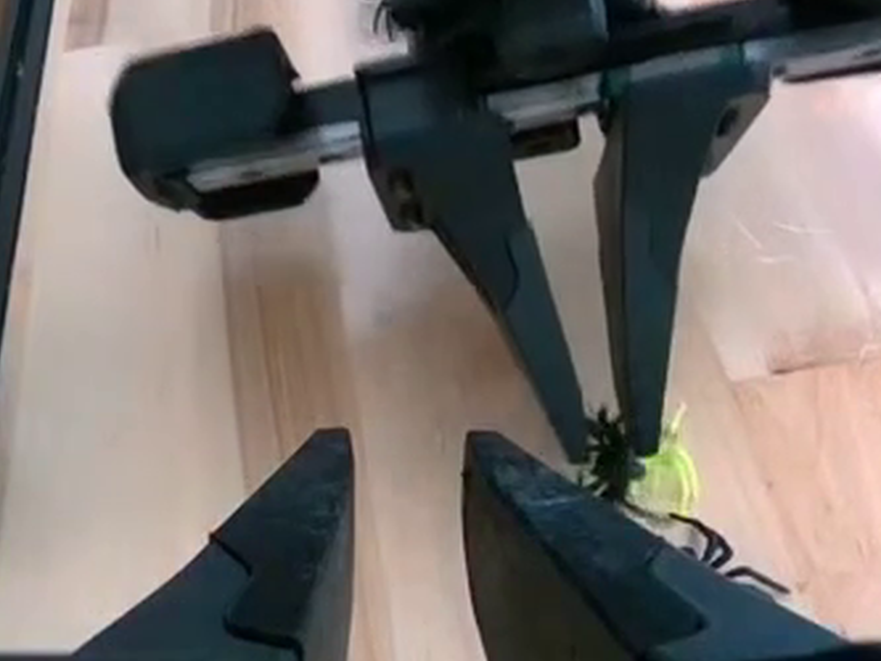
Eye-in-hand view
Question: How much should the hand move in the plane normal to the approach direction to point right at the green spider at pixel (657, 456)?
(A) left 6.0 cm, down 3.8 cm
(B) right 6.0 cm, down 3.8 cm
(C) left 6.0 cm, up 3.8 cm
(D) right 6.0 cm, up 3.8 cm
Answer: (B) right 6.0 cm, down 3.8 cm

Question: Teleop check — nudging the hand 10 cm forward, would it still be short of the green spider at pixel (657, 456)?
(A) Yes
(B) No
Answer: (B) No

